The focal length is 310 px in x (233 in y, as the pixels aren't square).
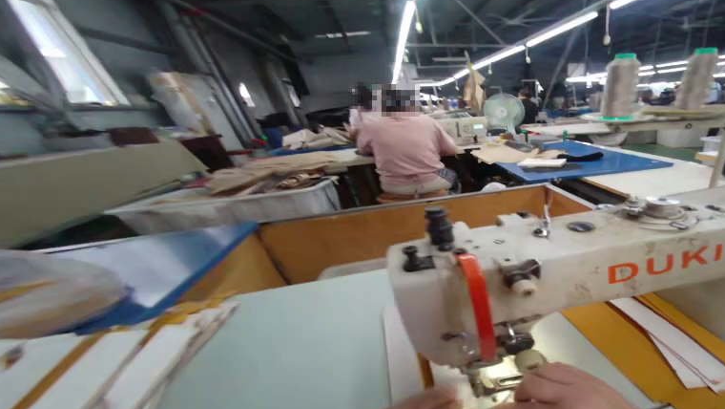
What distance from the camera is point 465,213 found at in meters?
1.001

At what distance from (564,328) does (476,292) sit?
0.896ft

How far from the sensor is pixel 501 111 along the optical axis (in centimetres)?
214.6

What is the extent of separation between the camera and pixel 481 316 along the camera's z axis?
0.508 ft

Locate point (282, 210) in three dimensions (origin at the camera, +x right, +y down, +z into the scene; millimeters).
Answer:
(-290, 35, 1527)

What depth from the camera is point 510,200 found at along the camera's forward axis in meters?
0.968

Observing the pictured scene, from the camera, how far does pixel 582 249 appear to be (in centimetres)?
17.4

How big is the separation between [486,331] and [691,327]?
29.2cm

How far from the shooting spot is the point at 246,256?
42.26 inches

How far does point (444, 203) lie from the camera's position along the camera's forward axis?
1014 millimetres

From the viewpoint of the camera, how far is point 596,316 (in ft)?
0.969

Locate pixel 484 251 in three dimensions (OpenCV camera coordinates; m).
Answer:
(0.078, 0.043, 0.201)

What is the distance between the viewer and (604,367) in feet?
0.788

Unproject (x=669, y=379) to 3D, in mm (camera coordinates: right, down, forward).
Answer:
(269, 223, 192)

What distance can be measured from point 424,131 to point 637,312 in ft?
4.724

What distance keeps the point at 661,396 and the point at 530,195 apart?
87.4cm
